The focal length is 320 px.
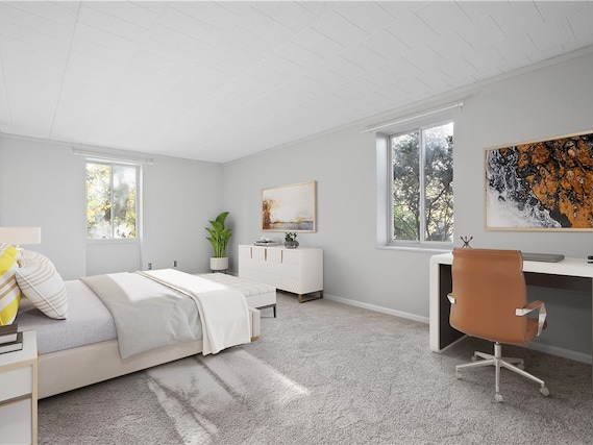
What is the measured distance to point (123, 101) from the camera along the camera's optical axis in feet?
11.8

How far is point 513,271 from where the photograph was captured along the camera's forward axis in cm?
218

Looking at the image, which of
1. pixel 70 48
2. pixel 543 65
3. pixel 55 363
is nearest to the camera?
pixel 55 363

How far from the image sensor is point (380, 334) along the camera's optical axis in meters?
3.44

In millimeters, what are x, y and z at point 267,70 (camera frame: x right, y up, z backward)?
(-270, 1389, -2958)

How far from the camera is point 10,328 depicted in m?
1.53

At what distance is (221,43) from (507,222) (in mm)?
3014

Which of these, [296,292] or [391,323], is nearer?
[391,323]

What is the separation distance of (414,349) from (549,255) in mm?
1347

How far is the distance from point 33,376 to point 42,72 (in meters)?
2.80

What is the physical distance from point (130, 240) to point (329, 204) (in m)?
3.93

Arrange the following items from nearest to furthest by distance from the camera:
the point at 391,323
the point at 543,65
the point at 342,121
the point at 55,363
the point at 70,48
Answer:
the point at 55,363, the point at 70,48, the point at 543,65, the point at 391,323, the point at 342,121

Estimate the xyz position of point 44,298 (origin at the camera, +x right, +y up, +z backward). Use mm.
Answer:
(-1699, -513, -2114)

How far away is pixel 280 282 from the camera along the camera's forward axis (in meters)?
5.02

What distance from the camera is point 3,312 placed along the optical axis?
189 centimetres

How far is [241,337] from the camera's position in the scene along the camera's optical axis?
9.60 feet

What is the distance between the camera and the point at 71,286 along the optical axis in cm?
327

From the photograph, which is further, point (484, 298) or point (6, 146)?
point (6, 146)

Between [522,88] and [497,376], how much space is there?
2.55 m

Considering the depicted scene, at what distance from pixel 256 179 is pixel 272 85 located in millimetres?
3145

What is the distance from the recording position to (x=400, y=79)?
324 centimetres

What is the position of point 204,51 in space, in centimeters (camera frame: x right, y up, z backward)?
(-75, 139, -260)

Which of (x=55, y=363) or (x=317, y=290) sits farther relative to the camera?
(x=317, y=290)
